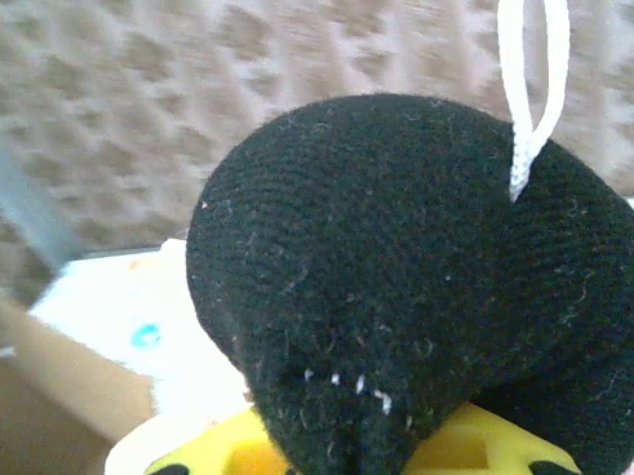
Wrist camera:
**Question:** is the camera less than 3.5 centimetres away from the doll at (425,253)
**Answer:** no

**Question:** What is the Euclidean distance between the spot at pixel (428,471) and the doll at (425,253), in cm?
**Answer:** Looks like 2.7 centimetres.

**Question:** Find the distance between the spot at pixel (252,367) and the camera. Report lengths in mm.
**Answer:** That's 63 millimetres.

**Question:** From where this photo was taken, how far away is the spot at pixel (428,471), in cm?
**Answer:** Looks like 6.3 centimetres.

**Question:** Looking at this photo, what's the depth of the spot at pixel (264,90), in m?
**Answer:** Roughly 0.637 metres from the viewpoint.

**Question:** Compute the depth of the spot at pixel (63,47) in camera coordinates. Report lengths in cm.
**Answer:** 66.8 centimetres.

